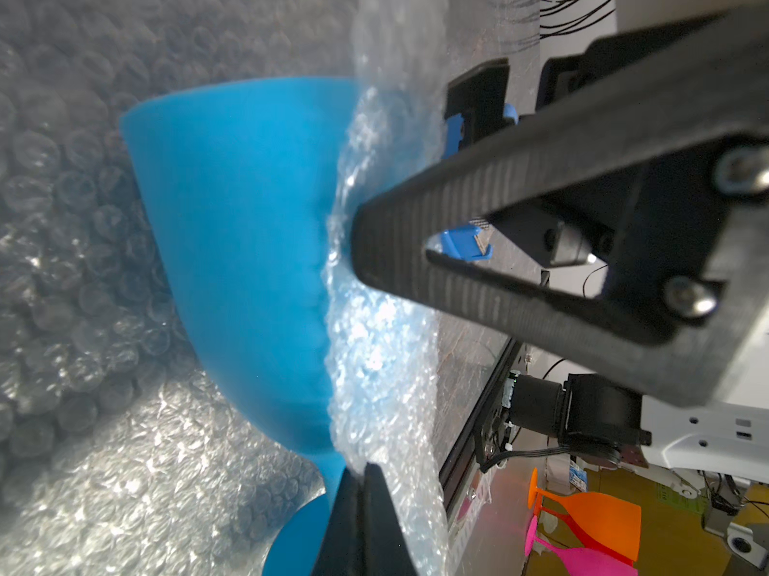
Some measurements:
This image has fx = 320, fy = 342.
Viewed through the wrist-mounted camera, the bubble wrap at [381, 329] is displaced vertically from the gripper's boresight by 4 cm up.
